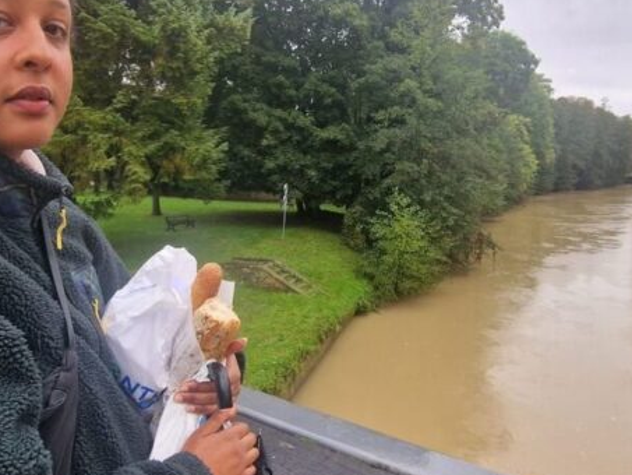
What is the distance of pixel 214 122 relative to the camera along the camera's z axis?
15.3 metres

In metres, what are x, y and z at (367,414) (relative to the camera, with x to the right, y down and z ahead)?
(0.69, 2.37, 7.60)

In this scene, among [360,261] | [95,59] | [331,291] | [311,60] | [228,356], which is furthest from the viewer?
[311,60]

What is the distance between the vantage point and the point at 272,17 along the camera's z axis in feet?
50.4

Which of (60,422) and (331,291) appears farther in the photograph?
(331,291)

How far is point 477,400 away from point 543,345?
275 centimetres

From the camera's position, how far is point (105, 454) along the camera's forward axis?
2.79 feet

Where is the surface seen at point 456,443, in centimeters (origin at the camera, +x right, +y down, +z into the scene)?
(171, 251, 695)

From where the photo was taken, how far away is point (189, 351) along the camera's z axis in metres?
0.97

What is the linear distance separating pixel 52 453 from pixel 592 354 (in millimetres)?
10462

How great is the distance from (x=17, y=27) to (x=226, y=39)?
9.67 m

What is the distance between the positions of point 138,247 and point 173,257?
11144mm

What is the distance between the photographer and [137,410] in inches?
37.7

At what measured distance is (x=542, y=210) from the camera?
115 ft

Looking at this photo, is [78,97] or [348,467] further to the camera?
[78,97]

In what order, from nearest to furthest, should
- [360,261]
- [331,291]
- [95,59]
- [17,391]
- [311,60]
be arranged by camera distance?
[17,391], [95,59], [331,291], [360,261], [311,60]

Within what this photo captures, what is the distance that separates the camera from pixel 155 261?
1054mm

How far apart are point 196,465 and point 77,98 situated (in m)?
8.82

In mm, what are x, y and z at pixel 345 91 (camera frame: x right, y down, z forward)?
(809, -4105, 15990)

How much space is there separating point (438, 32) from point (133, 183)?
30.9 ft

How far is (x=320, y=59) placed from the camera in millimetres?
16279

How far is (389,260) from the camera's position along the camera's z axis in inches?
493

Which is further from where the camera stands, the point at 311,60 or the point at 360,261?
the point at 311,60
